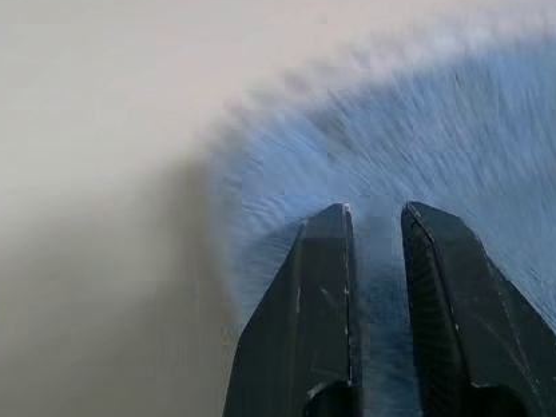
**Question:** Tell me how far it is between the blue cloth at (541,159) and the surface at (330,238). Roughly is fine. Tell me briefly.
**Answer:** About 6cm apart.

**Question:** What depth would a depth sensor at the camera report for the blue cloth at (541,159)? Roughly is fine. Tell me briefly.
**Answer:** The blue cloth at (541,159) sits about 11cm away.

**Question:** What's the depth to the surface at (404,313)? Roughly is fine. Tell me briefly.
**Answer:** Roughly 9cm.

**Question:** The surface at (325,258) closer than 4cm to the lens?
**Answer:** no

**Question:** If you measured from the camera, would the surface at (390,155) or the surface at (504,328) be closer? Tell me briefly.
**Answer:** The surface at (504,328) sits closer.

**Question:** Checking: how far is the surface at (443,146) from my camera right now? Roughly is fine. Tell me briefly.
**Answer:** Approximately 12cm.

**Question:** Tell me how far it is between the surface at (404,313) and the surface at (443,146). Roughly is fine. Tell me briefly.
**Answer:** 4cm

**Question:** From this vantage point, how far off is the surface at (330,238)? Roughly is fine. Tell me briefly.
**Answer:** Roughly 8cm from the viewpoint.

